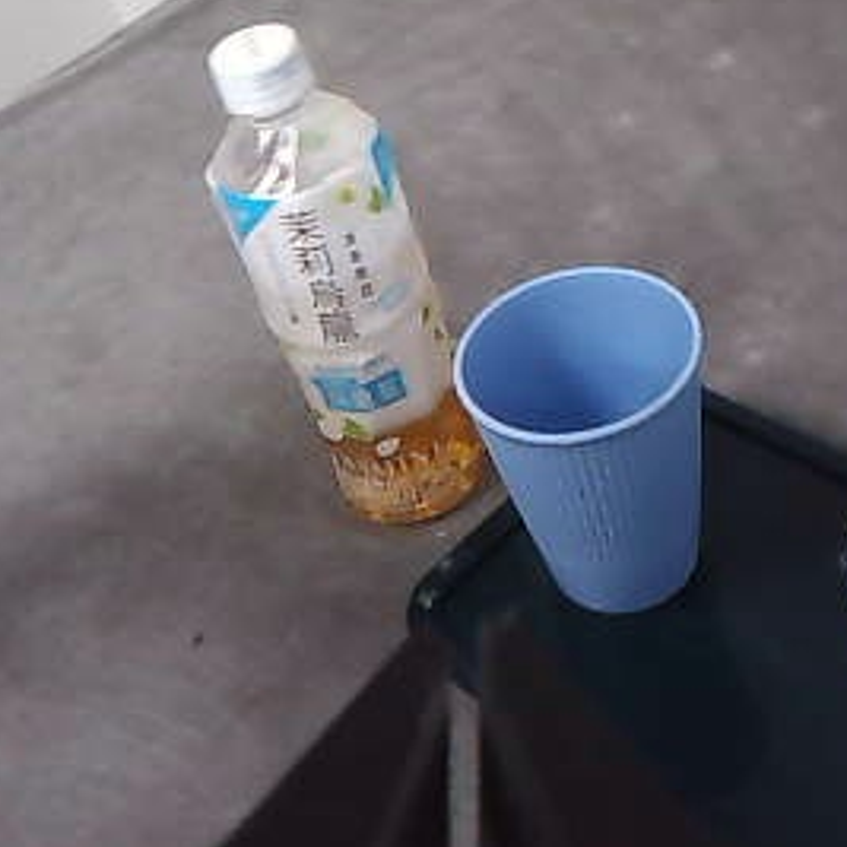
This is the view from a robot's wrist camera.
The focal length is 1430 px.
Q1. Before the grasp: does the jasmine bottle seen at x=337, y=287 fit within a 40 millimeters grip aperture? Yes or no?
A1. no

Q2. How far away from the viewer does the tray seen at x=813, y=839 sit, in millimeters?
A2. approx. 440 millimeters

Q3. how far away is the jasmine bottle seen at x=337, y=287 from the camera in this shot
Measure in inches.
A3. approx. 19.7 inches

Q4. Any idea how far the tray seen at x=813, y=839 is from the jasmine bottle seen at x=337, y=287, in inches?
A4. approx. 9.3 inches

